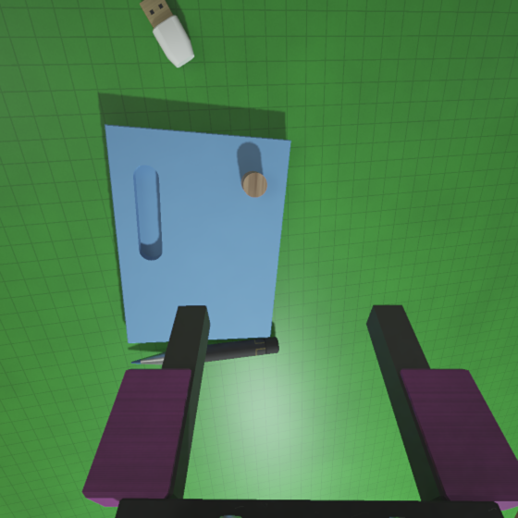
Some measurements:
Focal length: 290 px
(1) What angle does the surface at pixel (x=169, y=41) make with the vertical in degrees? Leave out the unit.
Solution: 88
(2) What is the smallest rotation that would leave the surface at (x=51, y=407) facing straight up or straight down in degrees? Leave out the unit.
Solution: 0
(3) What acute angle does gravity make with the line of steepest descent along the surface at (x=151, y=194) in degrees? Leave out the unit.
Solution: 90
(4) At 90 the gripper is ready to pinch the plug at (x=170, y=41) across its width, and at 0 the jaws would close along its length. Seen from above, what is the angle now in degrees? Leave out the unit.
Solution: 61
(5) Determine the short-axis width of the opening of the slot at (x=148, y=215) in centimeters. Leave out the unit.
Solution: 1.4
